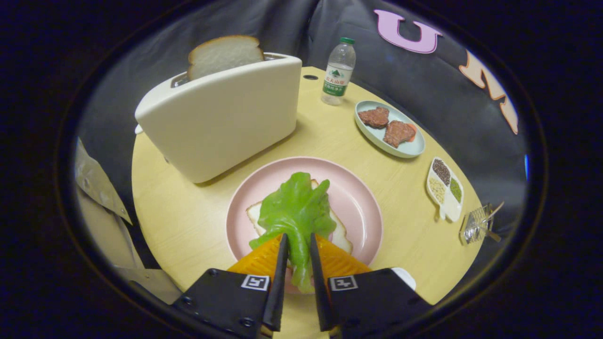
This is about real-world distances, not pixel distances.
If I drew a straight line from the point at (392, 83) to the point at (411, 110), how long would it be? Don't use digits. Fifteen centimetres
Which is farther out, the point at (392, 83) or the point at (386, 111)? The point at (392, 83)
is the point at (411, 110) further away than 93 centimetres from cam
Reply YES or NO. NO
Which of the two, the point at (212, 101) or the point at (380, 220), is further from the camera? The point at (380, 220)
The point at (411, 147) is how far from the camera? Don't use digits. Thirty-one centimetres
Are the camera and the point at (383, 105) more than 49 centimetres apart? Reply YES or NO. NO
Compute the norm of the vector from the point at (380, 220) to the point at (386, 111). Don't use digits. Thirty-five centimetres
